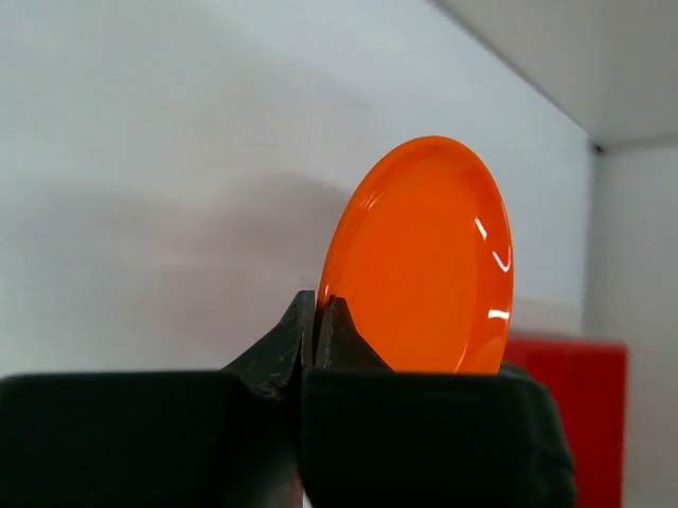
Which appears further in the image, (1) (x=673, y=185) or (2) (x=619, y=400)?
(1) (x=673, y=185)

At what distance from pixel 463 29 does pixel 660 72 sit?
0.28 meters

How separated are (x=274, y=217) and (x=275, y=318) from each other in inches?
3.10

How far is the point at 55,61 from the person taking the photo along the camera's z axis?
0.779 ft

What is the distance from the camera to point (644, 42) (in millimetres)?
494

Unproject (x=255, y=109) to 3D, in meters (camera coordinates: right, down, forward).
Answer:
(-0.064, -0.114, 0.320)

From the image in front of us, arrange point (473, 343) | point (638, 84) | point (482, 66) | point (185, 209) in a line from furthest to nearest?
point (638, 84) > point (482, 66) > point (185, 209) > point (473, 343)

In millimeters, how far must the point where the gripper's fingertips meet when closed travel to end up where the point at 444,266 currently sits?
81

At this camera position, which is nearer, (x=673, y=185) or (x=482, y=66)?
(x=482, y=66)

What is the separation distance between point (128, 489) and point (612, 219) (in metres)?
0.83

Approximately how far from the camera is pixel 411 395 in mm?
33

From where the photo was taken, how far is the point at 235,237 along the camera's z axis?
1.001 feet

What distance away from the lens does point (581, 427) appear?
605 millimetres

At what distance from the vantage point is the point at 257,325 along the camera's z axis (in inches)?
12.40

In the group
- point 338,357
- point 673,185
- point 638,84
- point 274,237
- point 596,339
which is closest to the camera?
point 338,357

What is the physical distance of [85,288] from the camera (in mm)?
243

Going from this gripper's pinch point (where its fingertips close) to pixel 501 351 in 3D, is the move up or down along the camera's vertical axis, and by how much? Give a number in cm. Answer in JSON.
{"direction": "down", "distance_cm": 3.5}

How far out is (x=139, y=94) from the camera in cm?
26.6

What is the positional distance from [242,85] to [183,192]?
0.318 ft

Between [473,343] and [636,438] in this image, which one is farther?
[636,438]

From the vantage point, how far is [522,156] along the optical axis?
1.953 feet

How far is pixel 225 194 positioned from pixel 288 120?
0.09 metres

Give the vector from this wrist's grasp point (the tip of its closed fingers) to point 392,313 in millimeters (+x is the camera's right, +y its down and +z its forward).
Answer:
(30, 8, 34)

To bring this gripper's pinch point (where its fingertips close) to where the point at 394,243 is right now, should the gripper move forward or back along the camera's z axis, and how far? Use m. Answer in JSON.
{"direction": "forward", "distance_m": 0.032}

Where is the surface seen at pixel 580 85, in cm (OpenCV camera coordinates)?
(35.0, -25.1, 59.8)

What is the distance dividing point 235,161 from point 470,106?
33.7 cm

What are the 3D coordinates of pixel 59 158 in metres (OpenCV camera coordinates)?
(-0.161, -0.058, 0.237)
